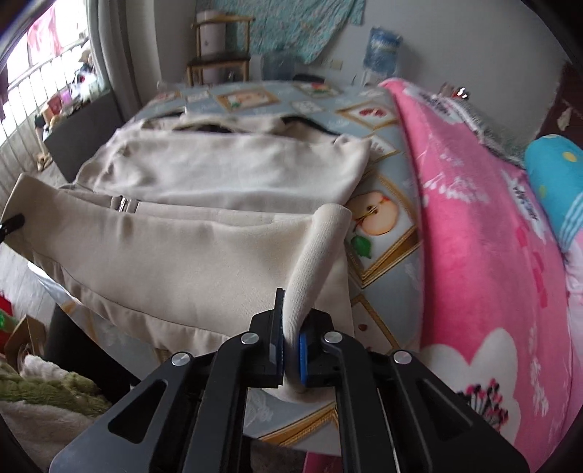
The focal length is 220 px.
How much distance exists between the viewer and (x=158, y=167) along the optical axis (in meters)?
0.273

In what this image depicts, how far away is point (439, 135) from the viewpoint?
0.407 m

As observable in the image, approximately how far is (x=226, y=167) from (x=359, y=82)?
73.21 inches

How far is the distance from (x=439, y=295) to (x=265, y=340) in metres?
0.244

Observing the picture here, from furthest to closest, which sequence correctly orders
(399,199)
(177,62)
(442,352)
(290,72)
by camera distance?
(290,72) → (177,62) → (399,199) → (442,352)

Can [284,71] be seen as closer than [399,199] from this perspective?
No

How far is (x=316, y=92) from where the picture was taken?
53.2 cm

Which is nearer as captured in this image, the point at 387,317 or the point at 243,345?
the point at 243,345

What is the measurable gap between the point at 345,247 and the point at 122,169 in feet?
1.163

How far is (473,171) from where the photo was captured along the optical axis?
35.1cm

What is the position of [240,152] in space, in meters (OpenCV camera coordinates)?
(-0.066, -0.120, 0.287)

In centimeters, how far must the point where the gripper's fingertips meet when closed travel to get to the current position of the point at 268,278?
1.9

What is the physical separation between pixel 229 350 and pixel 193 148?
0.316 metres

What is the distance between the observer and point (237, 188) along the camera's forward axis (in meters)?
0.252

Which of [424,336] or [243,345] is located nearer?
[243,345]

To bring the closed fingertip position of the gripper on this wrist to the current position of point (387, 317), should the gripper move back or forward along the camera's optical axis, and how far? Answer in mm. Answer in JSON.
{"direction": "forward", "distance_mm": 67}

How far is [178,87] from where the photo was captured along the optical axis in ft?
3.996

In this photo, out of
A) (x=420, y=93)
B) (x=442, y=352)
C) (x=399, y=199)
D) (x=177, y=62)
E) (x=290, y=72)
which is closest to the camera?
(x=442, y=352)

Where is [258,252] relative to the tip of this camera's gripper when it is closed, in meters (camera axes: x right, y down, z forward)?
(-0.020, -0.029, 0.008)

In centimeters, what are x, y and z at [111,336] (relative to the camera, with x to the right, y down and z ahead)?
(-19.1, 10.4, 16.8)

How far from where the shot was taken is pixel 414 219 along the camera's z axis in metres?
0.262

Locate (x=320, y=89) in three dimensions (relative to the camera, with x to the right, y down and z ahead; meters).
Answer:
(0.093, -0.443, 0.550)

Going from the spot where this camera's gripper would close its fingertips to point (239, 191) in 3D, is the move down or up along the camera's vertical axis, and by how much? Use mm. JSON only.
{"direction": "up", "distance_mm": 91}

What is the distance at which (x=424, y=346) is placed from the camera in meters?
0.195

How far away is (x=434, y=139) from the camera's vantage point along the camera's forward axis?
0.387m

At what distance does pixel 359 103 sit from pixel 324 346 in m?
0.598

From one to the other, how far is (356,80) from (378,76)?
0.243 m
